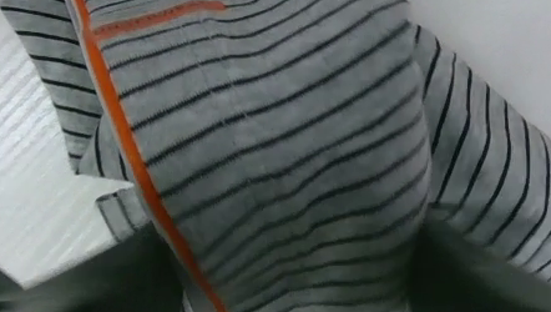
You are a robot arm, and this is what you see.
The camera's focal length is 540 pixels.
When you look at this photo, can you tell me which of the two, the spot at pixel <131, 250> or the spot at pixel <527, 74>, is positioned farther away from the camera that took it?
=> spot at pixel <527, 74>
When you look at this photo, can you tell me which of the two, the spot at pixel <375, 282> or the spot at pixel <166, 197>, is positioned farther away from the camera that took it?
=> spot at pixel <375, 282>
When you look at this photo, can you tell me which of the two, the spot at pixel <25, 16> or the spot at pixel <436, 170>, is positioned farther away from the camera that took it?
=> spot at pixel <25, 16>
